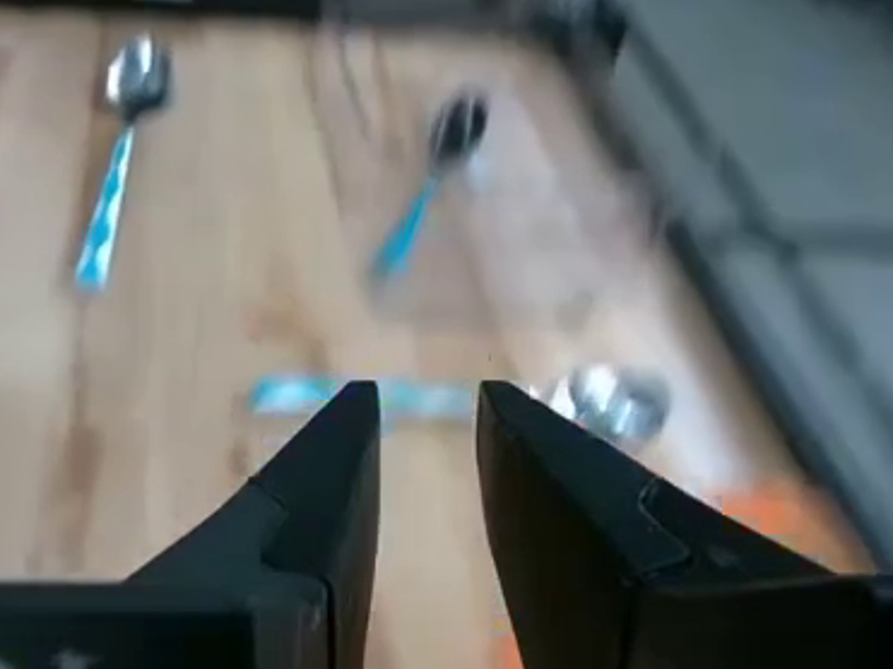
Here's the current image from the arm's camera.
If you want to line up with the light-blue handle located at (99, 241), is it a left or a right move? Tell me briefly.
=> Left!
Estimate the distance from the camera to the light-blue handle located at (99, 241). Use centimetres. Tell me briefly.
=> Estimated at 40.4 centimeters.
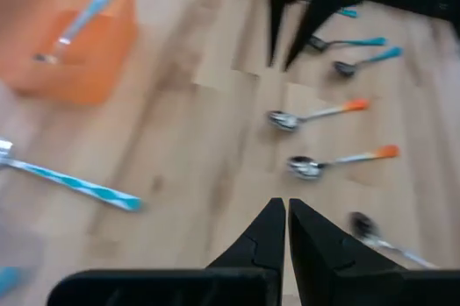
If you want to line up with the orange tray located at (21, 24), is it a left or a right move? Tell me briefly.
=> Left!
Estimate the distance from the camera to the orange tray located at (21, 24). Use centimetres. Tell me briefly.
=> Estimated at 35.2 centimeters.
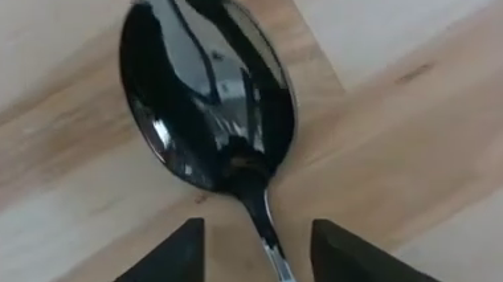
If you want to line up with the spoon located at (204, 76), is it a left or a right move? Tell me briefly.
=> Left!
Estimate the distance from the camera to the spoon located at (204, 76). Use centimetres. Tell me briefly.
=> Estimated at 9.2 centimeters.
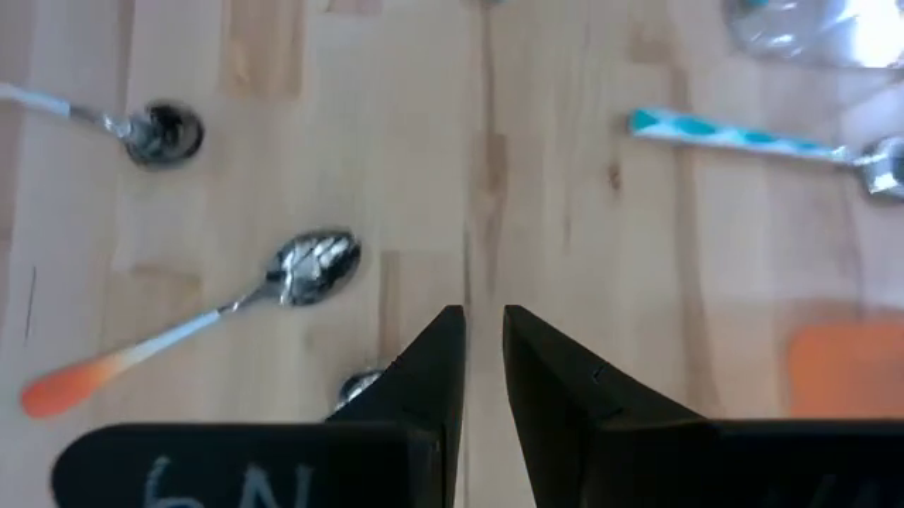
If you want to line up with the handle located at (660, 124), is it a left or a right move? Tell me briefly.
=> Right!
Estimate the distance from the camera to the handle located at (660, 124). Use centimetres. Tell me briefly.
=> Estimated at 24.7 centimeters.
